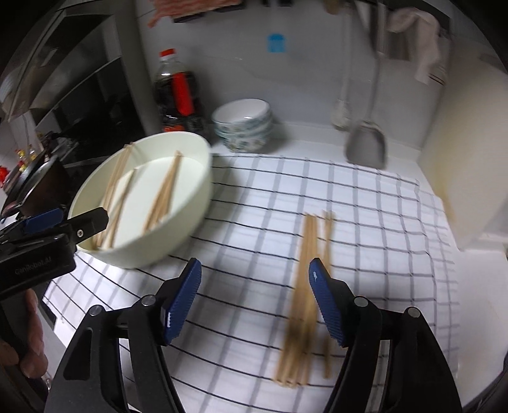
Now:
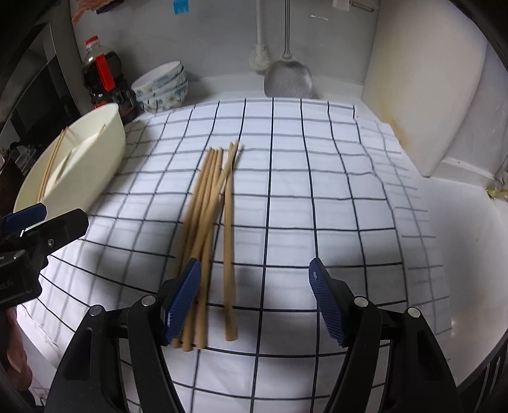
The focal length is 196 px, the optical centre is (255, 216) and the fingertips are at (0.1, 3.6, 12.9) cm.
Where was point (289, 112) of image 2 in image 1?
[368, 183]
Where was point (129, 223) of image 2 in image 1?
[233, 278]
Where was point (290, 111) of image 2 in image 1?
[369, 182]
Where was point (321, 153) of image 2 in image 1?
[392, 230]
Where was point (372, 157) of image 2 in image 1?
[426, 234]
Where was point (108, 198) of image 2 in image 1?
[198, 243]
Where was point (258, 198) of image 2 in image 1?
[349, 271]
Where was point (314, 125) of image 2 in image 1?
[387, 199]
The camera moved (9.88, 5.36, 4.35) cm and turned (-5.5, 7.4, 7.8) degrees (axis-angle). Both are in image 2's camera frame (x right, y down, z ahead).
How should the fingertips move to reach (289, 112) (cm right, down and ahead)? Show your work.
Match in image 1: (368, 183)
Lens distortion: too large to triangulate
Depth ≈ 28.4 cm
Right of the camera ≈ 5.6 cm
Down from the camera ≈ -17.0 cm
Offset = (right, down, depth) - fingertips = (5.6, -17.0, 28.4) - (0.1, 3.6, 12.9) = (5.5, -20.6, 15.5) cm
Between the fingers? no
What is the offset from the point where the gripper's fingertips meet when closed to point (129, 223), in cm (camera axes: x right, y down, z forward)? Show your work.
Match in image 1: (233, 278)
Lens distortion: too large to triangulate
Depth ≈ 19.9 cm
Right of the camera ≈ -15.1 cm
Down from the camera ≈ 0.8 cm
Offset = (right, down, depth) - fingertips = (-15.1, 0.8, 19.9) - (0.1, 3.6, 12.9) = (-15.2, -2.8, 7.0) cm
Between the fingers? no
